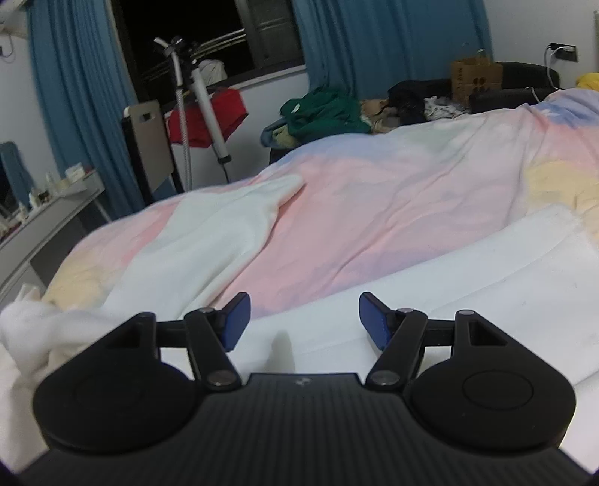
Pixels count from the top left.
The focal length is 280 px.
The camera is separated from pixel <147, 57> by 1.45 metres.
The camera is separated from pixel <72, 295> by 0.37 metres.
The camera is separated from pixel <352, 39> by 1.28 metres.
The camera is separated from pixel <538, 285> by 0.18 metres.
